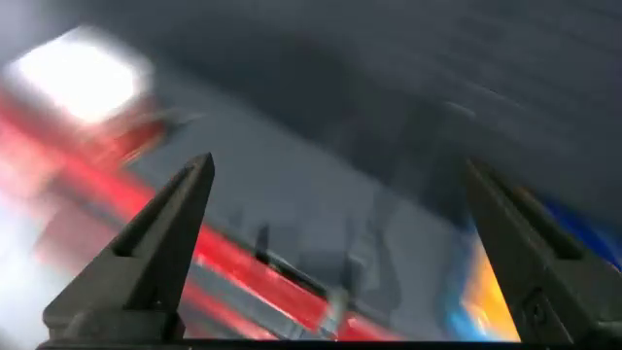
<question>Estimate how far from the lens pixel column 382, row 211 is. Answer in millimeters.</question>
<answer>321 millimeters.</answer>
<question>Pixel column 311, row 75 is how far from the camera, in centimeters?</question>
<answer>41.0 centimeters.</answer>
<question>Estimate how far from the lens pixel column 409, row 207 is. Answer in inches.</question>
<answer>12.9 inches.</answer>
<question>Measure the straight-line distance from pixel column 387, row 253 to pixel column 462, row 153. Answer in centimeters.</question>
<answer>16.0 centimeters.</answer>
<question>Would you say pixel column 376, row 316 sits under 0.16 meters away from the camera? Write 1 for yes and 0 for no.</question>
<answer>0</answer>
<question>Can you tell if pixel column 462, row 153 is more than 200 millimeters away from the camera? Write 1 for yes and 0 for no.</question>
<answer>1</answer>
